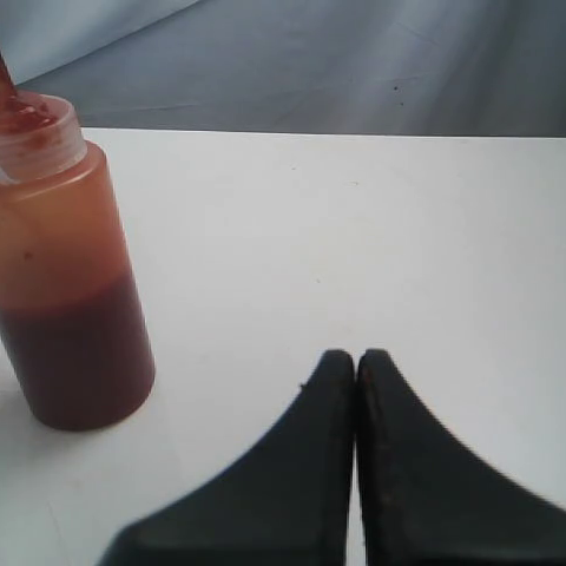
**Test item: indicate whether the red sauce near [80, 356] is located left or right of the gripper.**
The answer is left.

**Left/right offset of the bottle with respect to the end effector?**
Maybe 137 mm left.

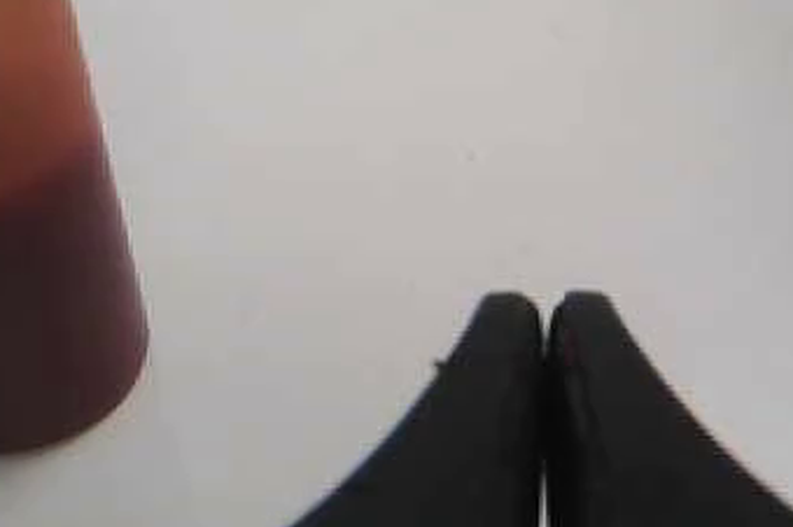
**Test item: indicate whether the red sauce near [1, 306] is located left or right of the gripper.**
The answer is left.

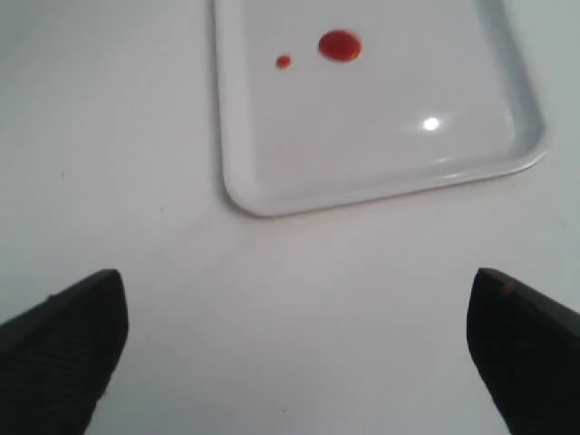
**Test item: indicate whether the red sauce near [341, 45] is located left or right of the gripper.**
The answer is right.

